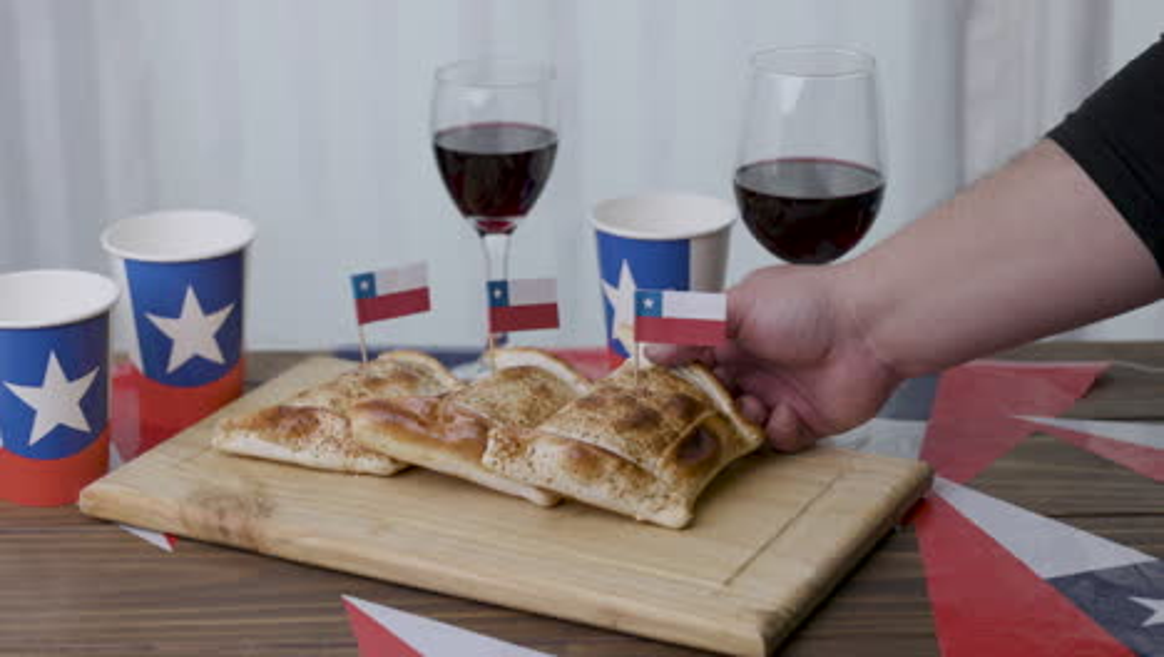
point (844, 207) depth estimate	115.9 centimetres
sensor-to-empanada @ (632, 444) distance	107.8 centimetres
depth reading for the stemmed wine glass @ (496, 145)	121.7 centimetres
camera depth of the paper cup @ (177, 319)	118.8 centimetres
